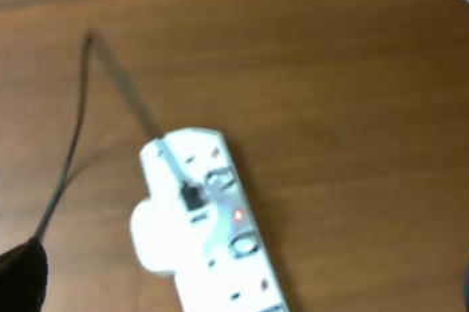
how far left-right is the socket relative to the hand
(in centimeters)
3.1 to the left

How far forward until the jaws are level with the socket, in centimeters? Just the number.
16.5

